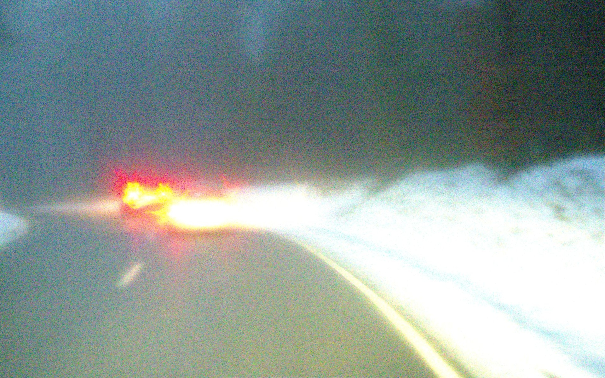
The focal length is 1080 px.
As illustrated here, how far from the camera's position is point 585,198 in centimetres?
1607

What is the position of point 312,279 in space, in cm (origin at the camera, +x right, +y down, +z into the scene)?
(16, 131, 1514)

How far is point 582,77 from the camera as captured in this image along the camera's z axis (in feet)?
84.0

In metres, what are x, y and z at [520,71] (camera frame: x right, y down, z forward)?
(4.55, -2.32, 22.28)

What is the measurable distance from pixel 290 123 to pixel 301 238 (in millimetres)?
28407

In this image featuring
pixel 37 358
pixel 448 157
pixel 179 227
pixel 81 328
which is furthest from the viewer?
pixel 448 157

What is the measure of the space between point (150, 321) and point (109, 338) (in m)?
1.03

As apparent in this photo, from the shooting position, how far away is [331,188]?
45060 mm

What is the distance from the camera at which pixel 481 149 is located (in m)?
23.7

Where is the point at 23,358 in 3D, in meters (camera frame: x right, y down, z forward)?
(-2.24, 1.39, 8.72)

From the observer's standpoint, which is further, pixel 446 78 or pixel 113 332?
pixel 446 78

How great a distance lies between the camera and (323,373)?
8278mm

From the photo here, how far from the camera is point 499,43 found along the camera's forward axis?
23.1 meters

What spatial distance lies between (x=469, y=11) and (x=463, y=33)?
0.56m

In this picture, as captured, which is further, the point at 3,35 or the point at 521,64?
the point at 3,35

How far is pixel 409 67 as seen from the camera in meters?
34.9

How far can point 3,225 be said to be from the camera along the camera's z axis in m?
29.6

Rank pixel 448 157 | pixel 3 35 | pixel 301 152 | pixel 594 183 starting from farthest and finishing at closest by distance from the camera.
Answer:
pixel 301 152 > pixel 3 35 > pixel 448 157 > pixel 594 183

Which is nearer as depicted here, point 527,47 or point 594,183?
point 594,183

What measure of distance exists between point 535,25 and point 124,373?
681 inches

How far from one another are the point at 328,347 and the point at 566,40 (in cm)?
1748

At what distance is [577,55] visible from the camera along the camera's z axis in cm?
2546

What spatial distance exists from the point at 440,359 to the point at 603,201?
287 inches
